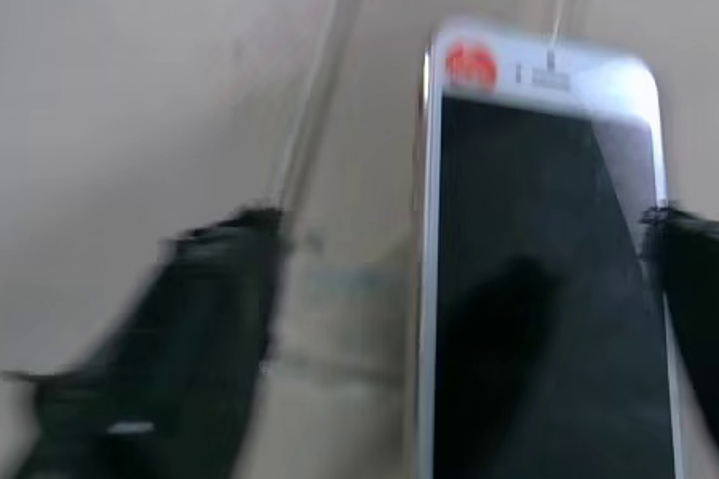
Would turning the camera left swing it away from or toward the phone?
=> away from
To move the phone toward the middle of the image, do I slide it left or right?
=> left
